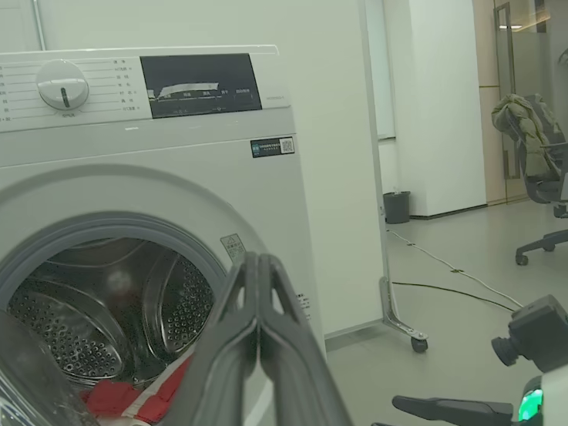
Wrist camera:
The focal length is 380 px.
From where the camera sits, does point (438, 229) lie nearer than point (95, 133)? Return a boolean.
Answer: false
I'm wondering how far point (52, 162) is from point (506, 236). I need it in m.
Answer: 2.48
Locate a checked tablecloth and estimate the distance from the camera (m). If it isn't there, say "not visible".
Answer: not visible
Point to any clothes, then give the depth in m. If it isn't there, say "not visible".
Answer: (132, 403), 0.52 metres
